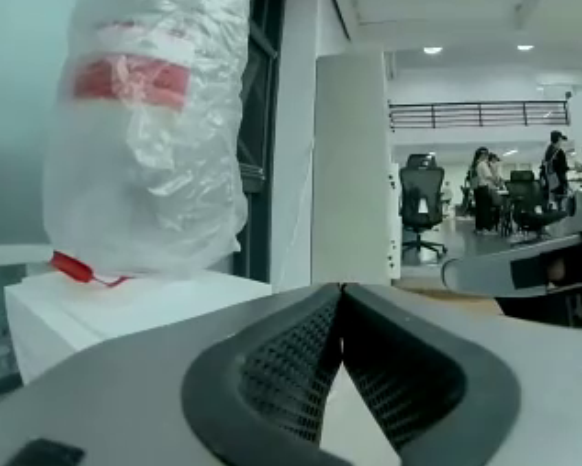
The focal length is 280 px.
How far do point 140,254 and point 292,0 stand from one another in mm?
2086

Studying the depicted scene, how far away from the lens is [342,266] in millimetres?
1603

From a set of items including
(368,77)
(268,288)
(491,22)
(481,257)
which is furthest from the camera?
(491,22)

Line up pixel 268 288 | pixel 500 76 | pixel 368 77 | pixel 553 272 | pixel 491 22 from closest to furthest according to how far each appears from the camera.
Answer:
pixel 553 272 < pixel 268 288 < pixel 368 77 < pixel 491 22 < pixel 500 76

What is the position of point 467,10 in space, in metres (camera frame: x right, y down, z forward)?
(1.886, -2.334, 1.955)

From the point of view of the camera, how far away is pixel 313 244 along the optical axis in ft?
5.451

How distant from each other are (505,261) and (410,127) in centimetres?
618.2

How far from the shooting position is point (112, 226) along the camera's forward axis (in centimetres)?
29.4

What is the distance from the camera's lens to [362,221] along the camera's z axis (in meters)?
1.533

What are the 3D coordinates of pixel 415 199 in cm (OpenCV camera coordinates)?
(150.7, -36.4, 314.9)

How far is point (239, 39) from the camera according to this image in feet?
1.188

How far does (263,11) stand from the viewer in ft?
5.280

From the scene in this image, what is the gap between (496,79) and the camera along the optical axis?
4.346m

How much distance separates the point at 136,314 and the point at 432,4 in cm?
338.6

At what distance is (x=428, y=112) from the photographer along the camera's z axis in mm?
5177

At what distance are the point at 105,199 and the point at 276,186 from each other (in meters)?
1.451

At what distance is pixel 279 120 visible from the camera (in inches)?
65.26

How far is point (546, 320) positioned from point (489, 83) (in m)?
6.676

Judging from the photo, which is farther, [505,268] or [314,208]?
[314,208]

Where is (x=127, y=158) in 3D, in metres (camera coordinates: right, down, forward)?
(-0.172, -0.068, 0.269)

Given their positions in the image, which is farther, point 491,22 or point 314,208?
point 491,22

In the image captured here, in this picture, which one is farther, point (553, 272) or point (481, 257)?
point (481, 257)

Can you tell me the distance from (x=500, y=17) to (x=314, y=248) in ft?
10.853
